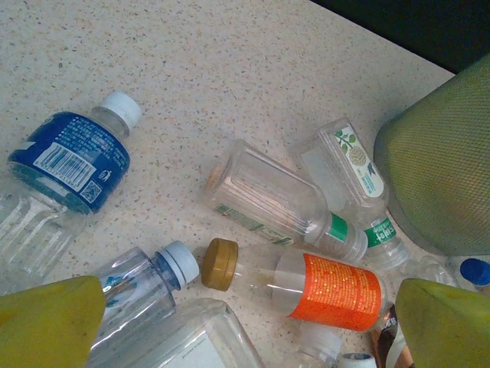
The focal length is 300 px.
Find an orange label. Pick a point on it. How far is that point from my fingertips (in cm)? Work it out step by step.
Where the fingertips would meet: at (249, 293), depth ~ 9.3 cm
Orange label: at (341, 297), depth ~ 24.0 cm
Forward = object depth - fingertip depth = 24.0 - 9.3 = 14.7 cm
Right of the fingertips ~ 7.6 cm
Down from the fingertips ~ 5.7 cm
Straight-line distance = sqrt(forward**2 + right**2 + down**2) = sqrt(14.7**2 + 7.6**2 + 5.7**2) = 17.5 cm
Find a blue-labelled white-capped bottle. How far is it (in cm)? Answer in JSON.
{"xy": [72, 162], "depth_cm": 18.5}
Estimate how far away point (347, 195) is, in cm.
29.9
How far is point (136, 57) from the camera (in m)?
0.297
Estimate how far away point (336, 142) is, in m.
0.298
